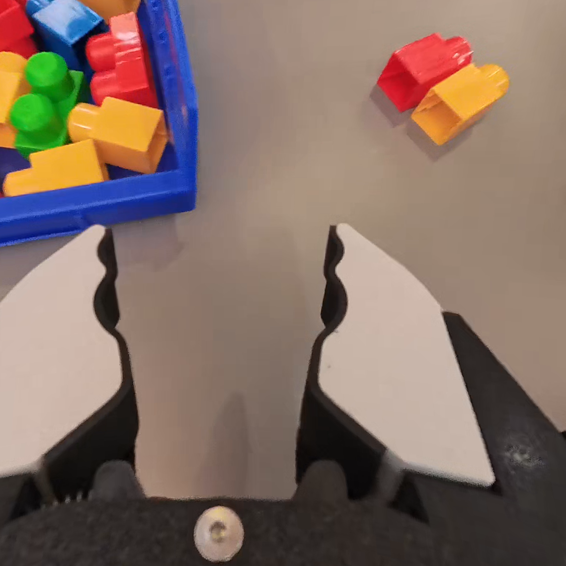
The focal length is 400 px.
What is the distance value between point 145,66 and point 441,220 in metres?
0.223

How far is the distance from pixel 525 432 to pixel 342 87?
287 mm

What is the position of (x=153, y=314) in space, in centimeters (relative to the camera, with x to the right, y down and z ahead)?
(-8.1, 1.8, 23.9)

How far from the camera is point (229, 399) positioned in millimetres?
236

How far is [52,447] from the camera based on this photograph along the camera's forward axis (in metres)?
0.059

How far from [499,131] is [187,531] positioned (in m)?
0.344

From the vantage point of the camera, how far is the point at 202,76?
285 millimetres

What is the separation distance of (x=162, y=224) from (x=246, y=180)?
0.066 metres

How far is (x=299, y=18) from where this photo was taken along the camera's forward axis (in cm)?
31.2

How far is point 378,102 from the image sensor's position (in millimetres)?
304

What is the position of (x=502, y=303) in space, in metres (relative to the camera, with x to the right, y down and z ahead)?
(0.135, 0.011, 0.280)

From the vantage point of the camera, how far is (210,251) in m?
0.255

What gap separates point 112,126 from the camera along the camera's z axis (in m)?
0.226

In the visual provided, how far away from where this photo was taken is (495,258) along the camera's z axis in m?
0.288

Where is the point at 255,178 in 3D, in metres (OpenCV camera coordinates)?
(-0.022, -0.074, 0.273)

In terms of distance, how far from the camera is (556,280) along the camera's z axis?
0.291 meters
